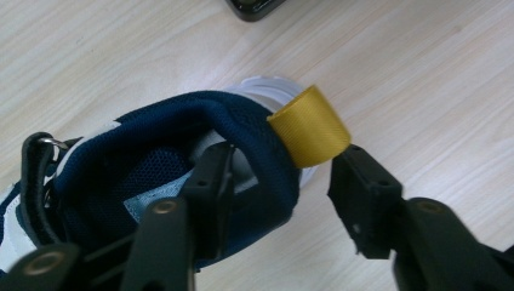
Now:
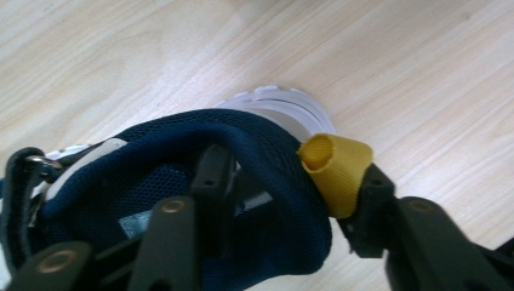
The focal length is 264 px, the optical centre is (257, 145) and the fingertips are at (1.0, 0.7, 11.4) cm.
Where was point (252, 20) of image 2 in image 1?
[258, 41]
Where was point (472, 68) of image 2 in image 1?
[467, 77]
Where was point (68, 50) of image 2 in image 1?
[96, 75]
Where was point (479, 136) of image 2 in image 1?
[479, 140]
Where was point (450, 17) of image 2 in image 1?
[442, 30]
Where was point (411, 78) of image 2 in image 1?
[408, 88]
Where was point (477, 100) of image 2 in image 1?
[474, 106]
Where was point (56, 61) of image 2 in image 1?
[85, 85]
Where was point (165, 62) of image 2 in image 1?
[180, 82]
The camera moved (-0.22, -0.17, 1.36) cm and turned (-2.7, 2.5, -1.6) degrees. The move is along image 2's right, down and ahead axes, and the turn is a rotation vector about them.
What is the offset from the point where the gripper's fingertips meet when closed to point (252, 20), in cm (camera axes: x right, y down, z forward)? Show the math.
Match in image 1: (258, 41)
Lens distortion: small
With the camera's turn undone = (258, 41) rotated by (2.7, -2.5, 1.6) degrees = (250, 26)
Shift in y = 26 - 20 = 6 px, too small to triangulate
Depth ~ 16.5 cm
Right of the camera = (x - centre x) * depth / focal length = (252 - 257) * 16.5 / 264 = -0.3 cm
Down from the camera = (y - centre y) * depth / focal length = (20 - 145) * 16.5 / 264 = -7.8 cm
From the fingertips = (right, down, depth) - fingertips = (-0.3, -7.8, 16.5) - (1.0, 0.7, 11.4) = (-1.3, -8.5, 5.1) cm
Would the fingertips close on that exact spot? no
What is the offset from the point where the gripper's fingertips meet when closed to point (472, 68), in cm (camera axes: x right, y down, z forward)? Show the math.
Match in image 1: (467, 77)
Lens distortion: small
With the camera's turn undone = (467, 77) rotated by (2.7, -2.5, 1.6) degrees = (453, 72)
Shift in x = 453 - 472 = -19 px
Pixels from centre = 453 - 257 = 196 px
Depth = (focal length * move right - pixels from centre * move ahead) / shift = (264 * (-0.22) - 196 * 1.36) / (-19) = (-58.08 - 266.56) / (-19) = -324.64 / (-19) = 17.1 cm
Right of the camera ~ 14.1 cm
Down from the camera ~ -5.1 cm
From the fingertips = (right, down, depth) - fingertips = (14.1, -5.1, 17.1) - (1.0, 0.7, 11.4) = (13.1, -5.8, 5.7) cm
Would the fingertips close on that exact spot? no
